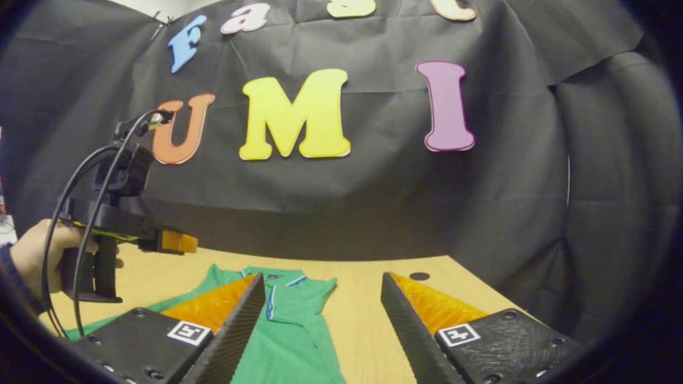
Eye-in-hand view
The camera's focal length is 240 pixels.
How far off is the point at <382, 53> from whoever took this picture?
63.8 cm
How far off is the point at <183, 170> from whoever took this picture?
70.9 cm
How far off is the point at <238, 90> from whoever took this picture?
71.0 cm
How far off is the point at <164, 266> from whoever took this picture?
52.3 cm
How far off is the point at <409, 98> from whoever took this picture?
61.1 cm
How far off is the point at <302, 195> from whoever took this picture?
66.7 cm
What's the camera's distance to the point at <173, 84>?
74.5 cm
